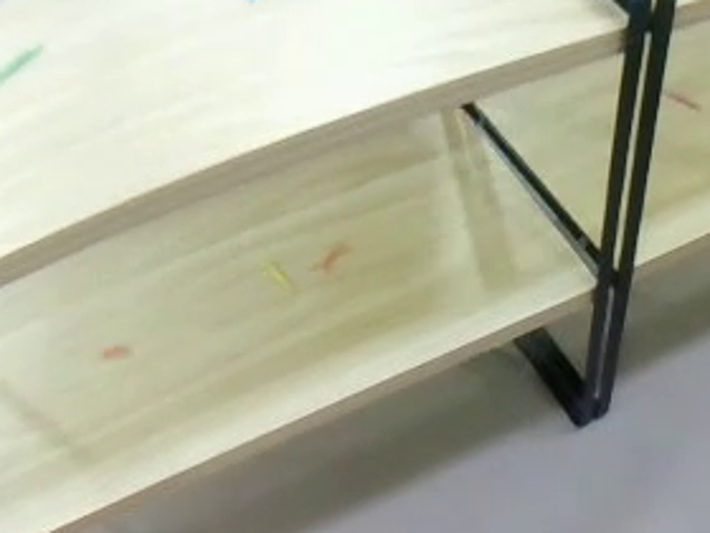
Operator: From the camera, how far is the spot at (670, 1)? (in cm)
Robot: I'd say 37.2 centimetres.
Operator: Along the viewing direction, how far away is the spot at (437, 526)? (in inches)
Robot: Its depth is about 23.7 inches.
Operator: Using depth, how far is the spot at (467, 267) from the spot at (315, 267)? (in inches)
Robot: That's roughly 3.6 inches.
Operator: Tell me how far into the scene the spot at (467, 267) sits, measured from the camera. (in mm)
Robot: Estimated at 538 millimetres.
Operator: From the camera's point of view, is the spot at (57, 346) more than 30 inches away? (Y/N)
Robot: N.
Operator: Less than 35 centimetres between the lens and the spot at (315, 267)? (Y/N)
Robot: N.
